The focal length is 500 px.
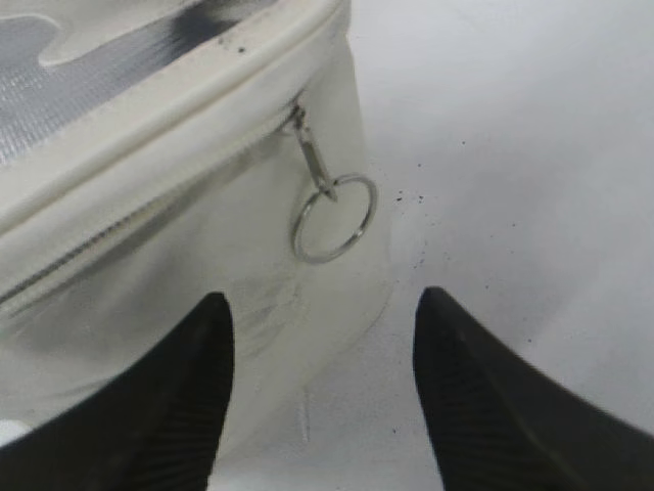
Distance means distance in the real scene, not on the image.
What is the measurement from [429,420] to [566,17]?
31.8 centimetres

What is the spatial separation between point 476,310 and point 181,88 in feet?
0.59

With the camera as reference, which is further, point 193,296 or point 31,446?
point 193,296

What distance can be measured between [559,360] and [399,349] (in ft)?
0.23

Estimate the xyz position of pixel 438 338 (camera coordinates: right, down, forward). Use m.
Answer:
(0.022, 0.022, 0.099)

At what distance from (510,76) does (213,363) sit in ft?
0.93

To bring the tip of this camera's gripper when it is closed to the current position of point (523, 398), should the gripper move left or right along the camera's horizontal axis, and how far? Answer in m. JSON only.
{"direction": "right", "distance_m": 0.030}

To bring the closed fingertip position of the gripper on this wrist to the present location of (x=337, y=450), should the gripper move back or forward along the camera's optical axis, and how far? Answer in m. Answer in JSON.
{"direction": "forward", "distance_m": 0.095}

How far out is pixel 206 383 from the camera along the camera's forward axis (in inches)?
3.86

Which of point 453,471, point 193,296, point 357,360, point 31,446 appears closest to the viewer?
point 31,446

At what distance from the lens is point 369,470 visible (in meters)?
0.21

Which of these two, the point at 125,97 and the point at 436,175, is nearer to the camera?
the point at 125,97

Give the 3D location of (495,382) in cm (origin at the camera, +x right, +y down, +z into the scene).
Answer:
(2.6, 2.4, 7.9)

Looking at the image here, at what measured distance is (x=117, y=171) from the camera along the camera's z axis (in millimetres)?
105

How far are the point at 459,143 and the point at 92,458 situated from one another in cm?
26.9

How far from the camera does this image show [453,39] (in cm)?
34.8

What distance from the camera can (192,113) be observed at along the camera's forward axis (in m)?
0.11

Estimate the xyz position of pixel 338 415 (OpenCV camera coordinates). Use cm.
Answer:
(0.4, 8.4, 22.4)

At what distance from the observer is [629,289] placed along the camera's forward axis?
9.08 inches

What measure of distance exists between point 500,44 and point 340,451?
0.887 ft

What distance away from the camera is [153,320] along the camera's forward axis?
0.504ft

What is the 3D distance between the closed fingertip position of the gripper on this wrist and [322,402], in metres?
0.12

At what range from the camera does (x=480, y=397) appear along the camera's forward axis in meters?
0.08

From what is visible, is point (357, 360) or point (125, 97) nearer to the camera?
point (125, 97)

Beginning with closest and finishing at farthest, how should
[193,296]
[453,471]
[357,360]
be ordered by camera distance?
[453,471] < [193,296] < [357,360]

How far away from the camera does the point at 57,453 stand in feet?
0.20

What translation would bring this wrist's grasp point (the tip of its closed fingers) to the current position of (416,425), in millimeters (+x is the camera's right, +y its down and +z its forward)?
(38, 59, 93)
